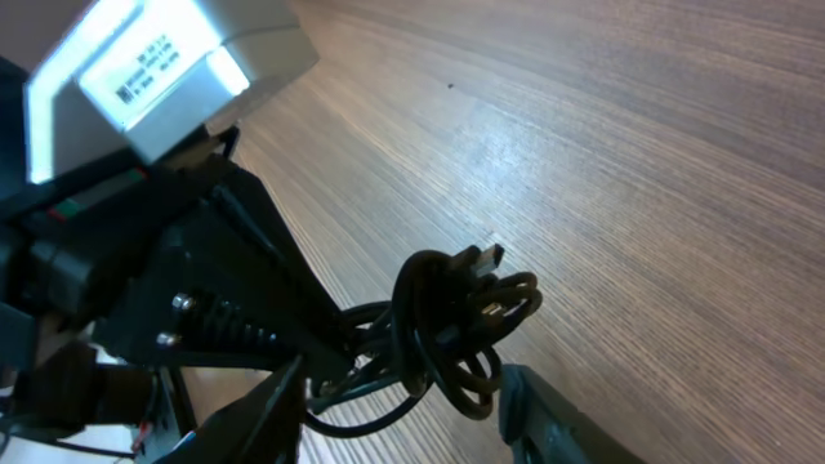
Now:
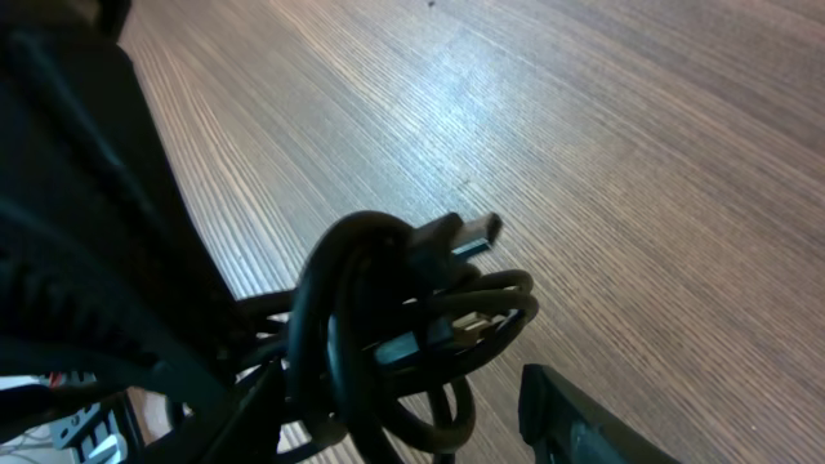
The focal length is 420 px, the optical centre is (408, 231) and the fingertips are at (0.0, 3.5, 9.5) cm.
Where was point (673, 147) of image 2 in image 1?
[670, 187]
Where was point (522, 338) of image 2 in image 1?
[550, 369]
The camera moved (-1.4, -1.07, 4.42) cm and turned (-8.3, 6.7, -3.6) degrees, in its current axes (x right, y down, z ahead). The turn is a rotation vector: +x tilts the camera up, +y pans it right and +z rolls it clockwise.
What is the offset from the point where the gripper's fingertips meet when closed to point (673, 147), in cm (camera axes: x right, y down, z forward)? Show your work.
Same point in image 1: (670, 187)
Lens distortion: small
Corrected for the turn = (670, 187) rotated by (8.3, -6.7, 3.6) degrees = (615, 143)
Disparity in x = 615 - 673 = -58 px
Pixels from centre = 615 - 408 = 207 px
Depth = (focal length * move right - pixels from centre * move ahead) / disparity = (420 * (-1.4) - 207 * 4.42) / (-58) = (-588 - 914.94) / (-58) = -1502.94 / (-58) = 25.9 cm
Right of the camera: about 16.6 cm
Down from the camera: about -5.2 cm
Offset = (right, down, depth) - fingertips = (16.6, -5.2, 25.9) - (0.0, 3.5, 9.5) = (16.6, -8.7, 16.4) cm
Between the fingers? no
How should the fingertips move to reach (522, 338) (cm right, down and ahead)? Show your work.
Same point in image 1: (550, 369)
Lens distortion: small
Corrected for the turn = (550, 369) rotated by (8.3, -6.7, 3.6) degrees = (487, 308)
Disparity in x = 487 - 522 = -35 px
Pixels from centre = 487 - 408 = 79 px
Depth = (focal length * move right - pixels from centre * move ahead) / disparity = (420 * (-1.4) - 79 * 4.42) / (-35) = (-588 - 349.18) / (-35) = -937.18 / (-35) = 26.8 cm
Right of the camera = (x - centre x) * depth / focal length = (522 - 408) * 26.8 / 420 = 7.3 cm
Down from the camera = (y - centre y) * depth / focal length = (338 - 231) * 26.8 / 420 = 6.8 cm
Offset = (right, down, depth) - fingertips = (7.3, 6.8, 26.8) - (0.0, 3.5, 9.5) = (7.3, 3.3, 17.3) cm
Between the fingers? no
